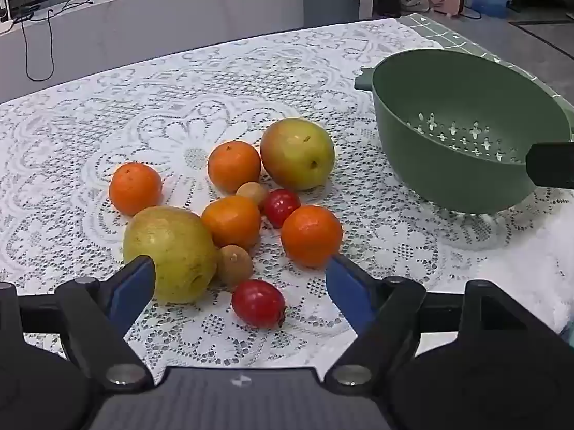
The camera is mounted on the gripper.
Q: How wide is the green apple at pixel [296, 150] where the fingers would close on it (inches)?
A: 2.4
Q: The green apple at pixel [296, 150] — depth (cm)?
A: 30.6
